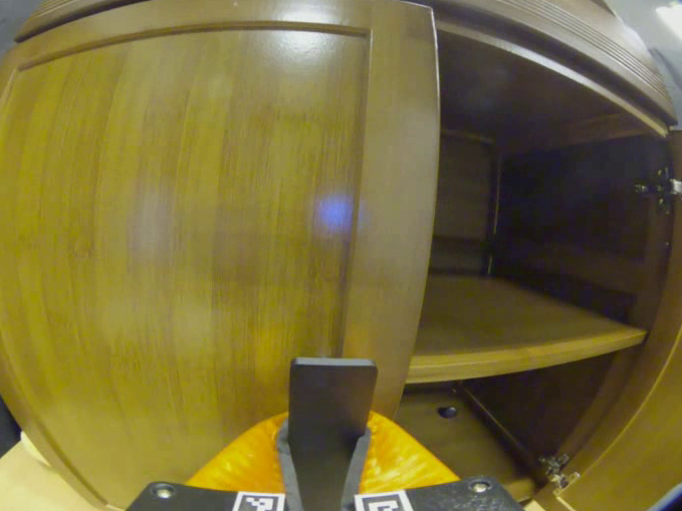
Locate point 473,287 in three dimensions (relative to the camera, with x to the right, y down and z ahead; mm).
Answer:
(167, 46, 378)

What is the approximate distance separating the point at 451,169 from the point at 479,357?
41.2 centimetres

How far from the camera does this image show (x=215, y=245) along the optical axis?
0.128m

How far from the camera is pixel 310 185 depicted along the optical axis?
12.8 centimetres

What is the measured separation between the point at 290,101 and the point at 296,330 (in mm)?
113

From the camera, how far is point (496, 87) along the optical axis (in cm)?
22.4

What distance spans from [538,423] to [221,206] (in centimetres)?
46.4

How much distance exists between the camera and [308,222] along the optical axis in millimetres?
130

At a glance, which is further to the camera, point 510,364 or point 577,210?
point 577,210

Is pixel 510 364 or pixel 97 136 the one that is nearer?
pixel 97 136

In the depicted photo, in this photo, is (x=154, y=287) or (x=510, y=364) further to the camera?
(x=510, y=364)

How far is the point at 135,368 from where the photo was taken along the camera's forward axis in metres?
0.132

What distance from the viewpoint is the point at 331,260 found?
0.133m

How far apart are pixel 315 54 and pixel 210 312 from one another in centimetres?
14.1

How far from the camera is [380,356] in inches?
5.25

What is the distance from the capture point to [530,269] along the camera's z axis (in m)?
0.406

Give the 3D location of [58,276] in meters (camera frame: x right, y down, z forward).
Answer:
(-0.145, 0.013, 0.118)
